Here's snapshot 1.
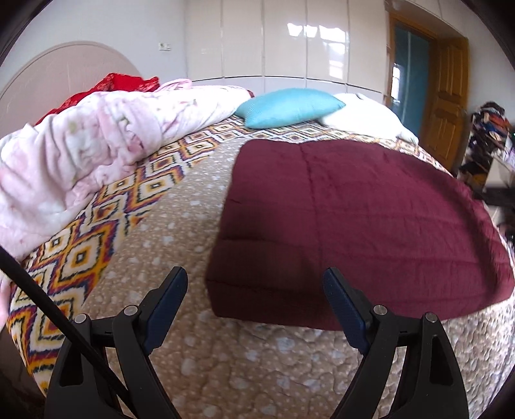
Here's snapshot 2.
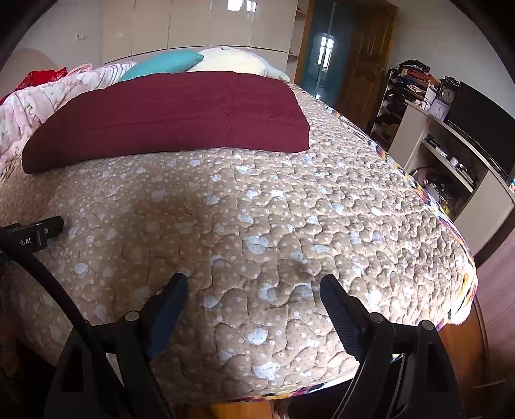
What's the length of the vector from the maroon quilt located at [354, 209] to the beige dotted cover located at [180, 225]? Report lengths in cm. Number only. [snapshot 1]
23.7
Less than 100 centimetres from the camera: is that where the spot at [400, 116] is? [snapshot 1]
no
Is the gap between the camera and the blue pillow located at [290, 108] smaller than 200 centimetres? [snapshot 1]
yes
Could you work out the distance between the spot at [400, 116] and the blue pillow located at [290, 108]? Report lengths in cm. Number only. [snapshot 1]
283.6
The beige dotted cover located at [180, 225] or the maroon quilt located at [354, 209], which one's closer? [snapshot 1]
maroon quilt
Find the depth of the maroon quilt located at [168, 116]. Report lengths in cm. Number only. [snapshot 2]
19.5
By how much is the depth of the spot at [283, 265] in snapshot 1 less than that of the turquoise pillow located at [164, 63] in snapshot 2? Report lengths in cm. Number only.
46.0
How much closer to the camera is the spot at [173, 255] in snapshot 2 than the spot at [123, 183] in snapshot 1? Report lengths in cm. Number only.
28.4
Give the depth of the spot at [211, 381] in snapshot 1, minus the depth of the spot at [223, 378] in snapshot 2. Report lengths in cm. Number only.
2.5
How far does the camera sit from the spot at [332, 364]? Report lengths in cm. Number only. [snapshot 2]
11.4
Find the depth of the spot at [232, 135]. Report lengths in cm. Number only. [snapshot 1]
69.1
